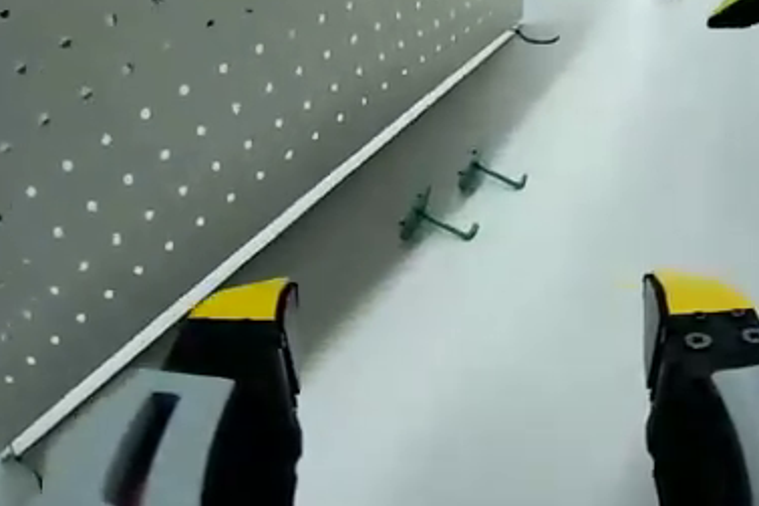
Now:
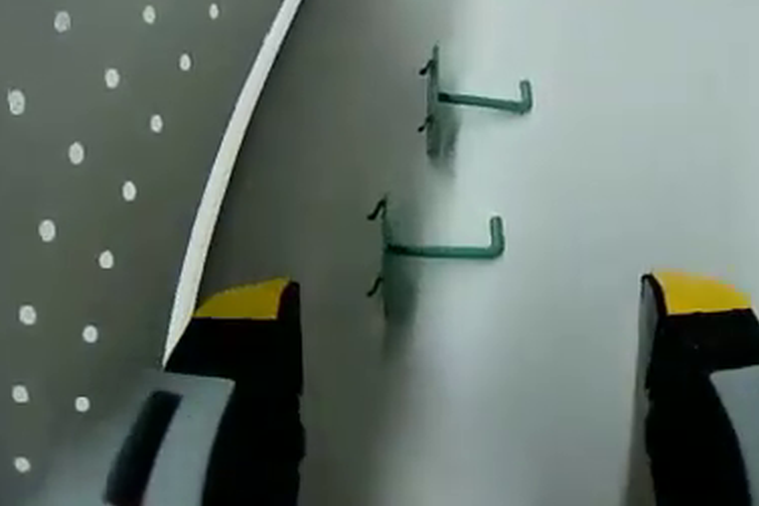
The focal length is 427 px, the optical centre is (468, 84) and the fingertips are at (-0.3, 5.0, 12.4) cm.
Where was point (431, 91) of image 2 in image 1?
[474, 161]
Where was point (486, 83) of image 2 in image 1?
[506, 170]
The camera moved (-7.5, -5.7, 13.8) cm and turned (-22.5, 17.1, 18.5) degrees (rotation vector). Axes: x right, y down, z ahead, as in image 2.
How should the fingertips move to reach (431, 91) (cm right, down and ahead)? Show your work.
Same point in image 1: (474, 161)
Lens distortion: small
Corrected for the turn = (474, 161) rotated by (22.5, -17.1, -18.5) degrees = (341, 8)
Parallax in x = 341 - 431 = -90 px
Pixels from centre = 341 - 468 = -127 px
Depth = (focal length × move right - pixels from centre × move ahead) / parallax = (427 × (-7.5) - (-127) × 13.8) / (-90) = (-3202.5 - (-1752.6)) / (-90) = -1449.9 / (-90) = 16.1 cm
Right of the camera = (x - centre x) × depth / focal length = (431 - 468) × 16.1 / 427 = -1.4 cm
Down from the camera = (y - centre y) × depth / focal length = (91 - 84) × 16.1 / 427 = 0.3 cm
From the fingertips = (right, down, depth) - fingertips = (-1.4, 0.3, 16.1) - (-0.3, 5.0, 12.4) = (-1.1, -4.7, 3.7) cm
Between the fingers? no
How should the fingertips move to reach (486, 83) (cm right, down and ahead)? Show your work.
Same point in image 1: (506, 170)
Lens distortion: small
Corrected for the turn = (506, 170) rotated by (22.5, -17.1, -18.5) degrees = (376, 6)
Parallax in x = 376 - 486 = -110 px
Pixels from centre = 376 - 468 = -92 px
Depth = (focal length × move right - pixels from centre × move ahead) / parallax = (427 × (-7.5) - (-92) × 13.8) / (-110) = (-3202.5 - (-1269.6)) / (-110) = -1932.9 / (-110) = 17.6 cm
Right of the camera = (x - centre x) × depth / focal length = (486 - 468) × 17.6 / 427 = 0.7 cm
Down from the camera = (y - centre y) × depth / focal length = (83 - 84) × 17.6 / 427 = 0.0 cm
From the fingertips = (right, down, depth) - fingertips = (0.7, 0.0, 17.6) - (-0.3, 5.0, 12.4) = (1.0, -5.0, 5.2) cm
Between the fingers? no
